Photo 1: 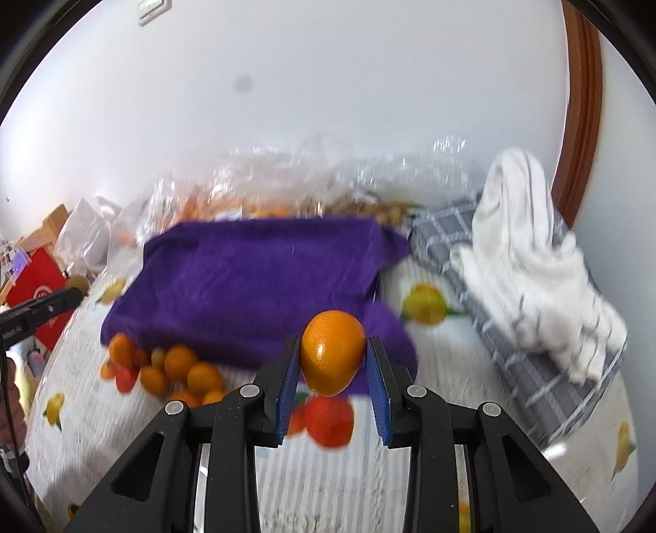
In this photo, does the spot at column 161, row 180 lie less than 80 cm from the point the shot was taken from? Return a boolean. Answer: true
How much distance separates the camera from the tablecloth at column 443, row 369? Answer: 20.9 cm
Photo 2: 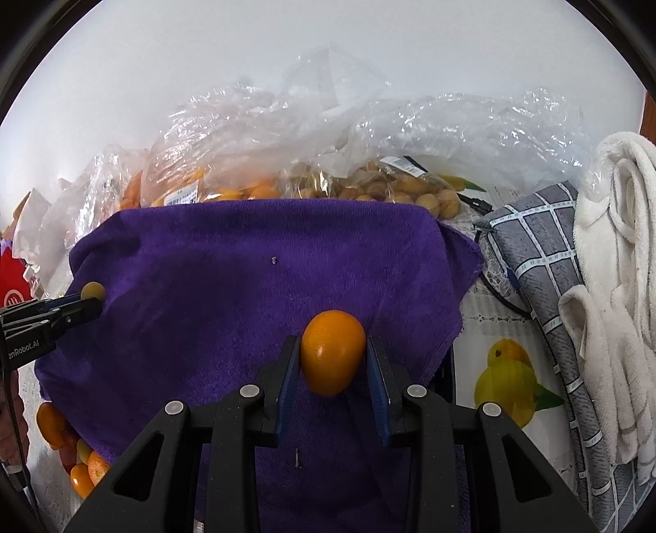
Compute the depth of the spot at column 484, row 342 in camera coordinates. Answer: 14.1 cm
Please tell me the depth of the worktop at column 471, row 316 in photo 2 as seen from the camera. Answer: 15.4 cm
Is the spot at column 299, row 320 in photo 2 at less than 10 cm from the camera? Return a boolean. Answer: false
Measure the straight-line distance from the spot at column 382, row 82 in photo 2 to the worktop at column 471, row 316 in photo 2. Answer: 18.7 cm
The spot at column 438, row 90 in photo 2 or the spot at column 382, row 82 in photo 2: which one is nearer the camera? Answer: the spot at column 382, row 82 in photo 2
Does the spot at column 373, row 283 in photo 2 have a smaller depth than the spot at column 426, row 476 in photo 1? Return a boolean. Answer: false
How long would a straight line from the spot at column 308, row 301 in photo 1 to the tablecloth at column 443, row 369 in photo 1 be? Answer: 15.7 cm
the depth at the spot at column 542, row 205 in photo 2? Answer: 14.9 cm
